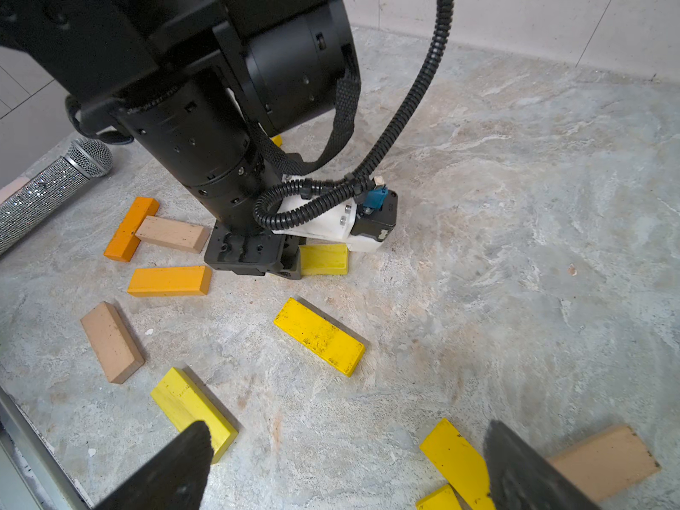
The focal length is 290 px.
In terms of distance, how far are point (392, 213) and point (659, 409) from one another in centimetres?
25.5

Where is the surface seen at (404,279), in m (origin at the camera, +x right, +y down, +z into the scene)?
(0.069, 0.025, 0.302)

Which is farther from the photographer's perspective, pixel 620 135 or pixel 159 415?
pixel 620 135

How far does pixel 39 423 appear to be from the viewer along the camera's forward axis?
0.29 metres

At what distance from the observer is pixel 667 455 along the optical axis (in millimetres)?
204

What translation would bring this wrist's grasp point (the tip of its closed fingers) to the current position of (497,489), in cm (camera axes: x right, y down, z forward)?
(4.6, 0.9, -1.1)

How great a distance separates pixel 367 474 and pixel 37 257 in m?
0.51

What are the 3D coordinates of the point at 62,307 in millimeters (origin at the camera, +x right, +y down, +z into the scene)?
(-345, 61, 356)

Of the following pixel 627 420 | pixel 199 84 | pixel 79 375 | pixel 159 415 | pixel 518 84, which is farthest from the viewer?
pixel 518 84

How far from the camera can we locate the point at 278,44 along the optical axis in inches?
5.94

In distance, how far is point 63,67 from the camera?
118 mm

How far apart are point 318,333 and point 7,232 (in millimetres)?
457

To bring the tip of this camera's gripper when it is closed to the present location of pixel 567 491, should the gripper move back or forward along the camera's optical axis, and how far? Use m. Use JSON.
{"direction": "back", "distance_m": 0.031}

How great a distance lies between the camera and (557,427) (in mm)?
222

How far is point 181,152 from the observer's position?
169 mm

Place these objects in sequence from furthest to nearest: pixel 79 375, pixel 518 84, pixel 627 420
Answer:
pixel 518 84 → pixel 79 375 → pixel 627 420

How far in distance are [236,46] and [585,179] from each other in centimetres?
37.4

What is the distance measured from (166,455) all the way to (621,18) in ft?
1.95

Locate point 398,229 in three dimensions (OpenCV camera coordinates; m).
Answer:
(0.067, -0.026, 0.332)

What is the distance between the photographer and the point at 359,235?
0.26 m

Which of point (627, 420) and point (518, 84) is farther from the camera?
point (518, 84)

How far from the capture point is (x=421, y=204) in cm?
34.3

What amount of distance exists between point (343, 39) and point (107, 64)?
10.7cm

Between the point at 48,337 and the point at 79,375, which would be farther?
the point at 48,337

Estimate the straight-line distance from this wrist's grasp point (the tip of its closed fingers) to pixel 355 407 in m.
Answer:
0.18

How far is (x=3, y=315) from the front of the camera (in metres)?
0.36

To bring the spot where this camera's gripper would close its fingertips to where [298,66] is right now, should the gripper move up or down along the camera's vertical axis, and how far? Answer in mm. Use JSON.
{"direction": "up", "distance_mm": 147}
